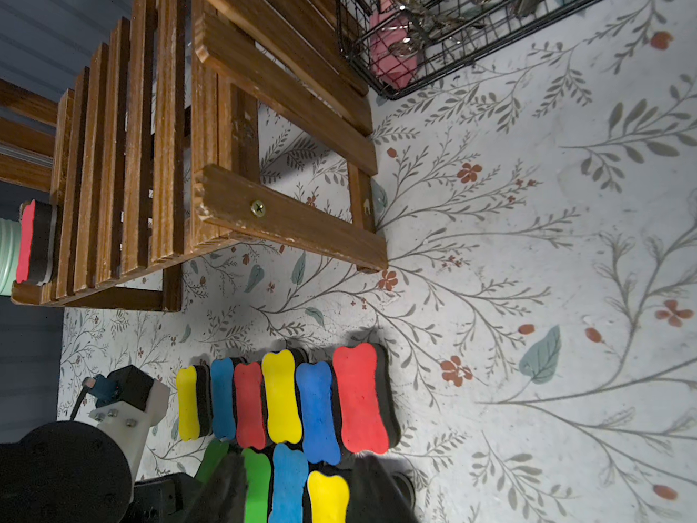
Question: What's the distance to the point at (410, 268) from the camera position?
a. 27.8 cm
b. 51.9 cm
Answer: a

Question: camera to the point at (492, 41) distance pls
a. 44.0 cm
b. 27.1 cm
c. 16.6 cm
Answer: b

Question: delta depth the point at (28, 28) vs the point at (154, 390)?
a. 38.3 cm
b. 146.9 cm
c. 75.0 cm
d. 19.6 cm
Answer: d

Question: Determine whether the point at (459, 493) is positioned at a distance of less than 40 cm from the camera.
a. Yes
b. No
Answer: a

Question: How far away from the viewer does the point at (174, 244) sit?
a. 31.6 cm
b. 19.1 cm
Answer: b

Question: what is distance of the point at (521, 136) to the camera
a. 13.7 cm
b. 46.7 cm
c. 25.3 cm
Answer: c

